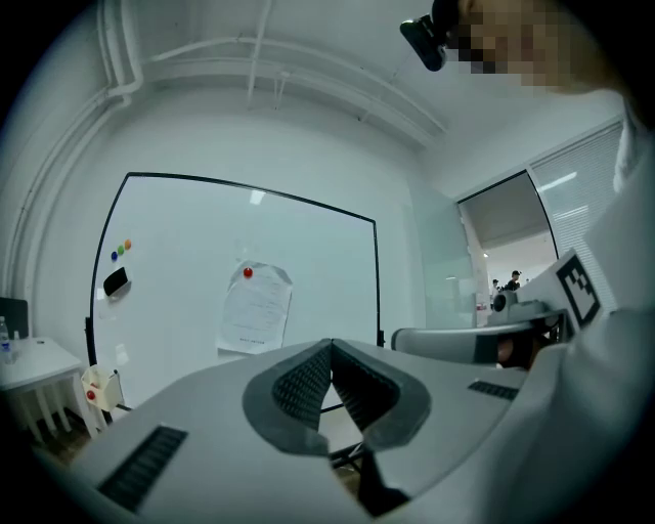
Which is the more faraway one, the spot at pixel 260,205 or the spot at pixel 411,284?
spot at pixel 411,284
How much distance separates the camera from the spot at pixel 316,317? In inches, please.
21.1
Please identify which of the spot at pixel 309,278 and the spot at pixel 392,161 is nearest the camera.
spot at pixel 309,278
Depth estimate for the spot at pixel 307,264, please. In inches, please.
21.9
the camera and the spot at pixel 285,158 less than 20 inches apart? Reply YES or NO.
NO
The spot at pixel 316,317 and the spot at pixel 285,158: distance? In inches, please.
41.9
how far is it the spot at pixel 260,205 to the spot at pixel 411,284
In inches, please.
45.8
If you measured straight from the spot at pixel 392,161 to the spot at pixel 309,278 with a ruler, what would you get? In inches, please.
66.2
